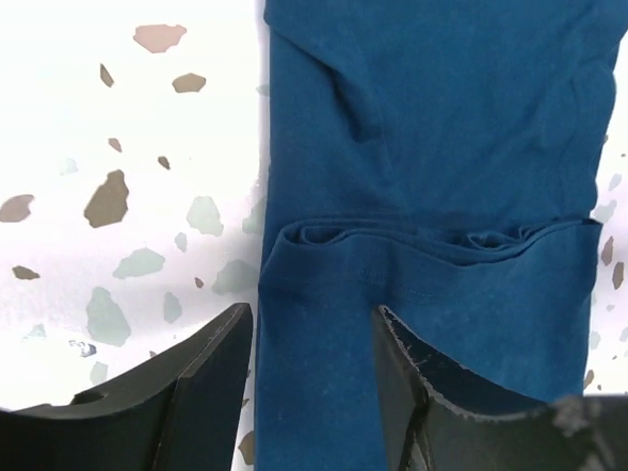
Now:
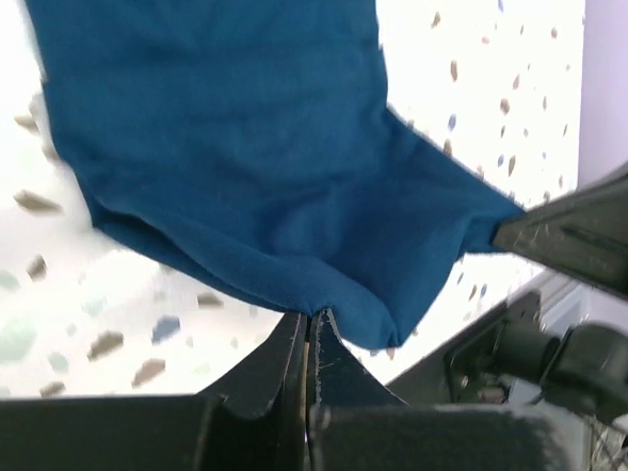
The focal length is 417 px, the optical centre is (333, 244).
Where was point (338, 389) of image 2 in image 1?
on the gripper
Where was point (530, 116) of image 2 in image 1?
out of view
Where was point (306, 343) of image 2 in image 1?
on the gripper
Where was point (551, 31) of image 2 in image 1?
out of view
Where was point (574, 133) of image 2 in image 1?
out of view
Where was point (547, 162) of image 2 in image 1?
out of view
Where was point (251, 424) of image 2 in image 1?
on the gripper
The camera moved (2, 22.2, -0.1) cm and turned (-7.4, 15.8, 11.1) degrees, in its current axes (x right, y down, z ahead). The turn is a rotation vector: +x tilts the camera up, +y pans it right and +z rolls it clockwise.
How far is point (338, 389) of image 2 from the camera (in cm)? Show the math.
In image 1: it moves with the camera, so can't triangulate
Depth ~ 7.6 cm
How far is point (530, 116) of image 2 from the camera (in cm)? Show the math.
In image 1: out of view, so can't triangulate
Depth ~ 48.3 cm
